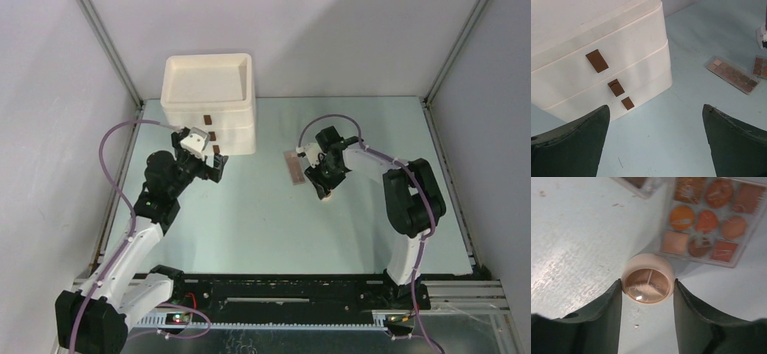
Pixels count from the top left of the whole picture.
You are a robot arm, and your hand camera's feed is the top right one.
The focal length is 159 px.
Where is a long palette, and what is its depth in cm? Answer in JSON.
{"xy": [732, 74], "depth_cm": 41.9}
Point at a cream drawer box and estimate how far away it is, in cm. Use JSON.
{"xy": [574, 44], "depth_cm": 21.6}
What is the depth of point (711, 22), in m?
0.543
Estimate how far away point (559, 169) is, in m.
0.073
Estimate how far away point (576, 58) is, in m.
0.232
